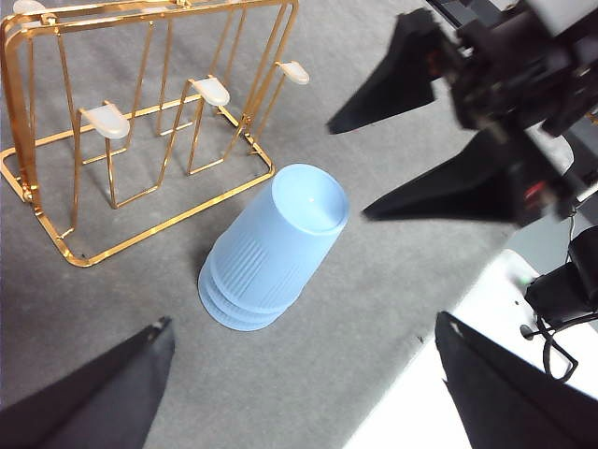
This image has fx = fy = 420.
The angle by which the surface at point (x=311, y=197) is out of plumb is 80 degrees.
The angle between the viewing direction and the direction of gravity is 40 degrees.
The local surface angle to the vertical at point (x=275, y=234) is 10 degrees.
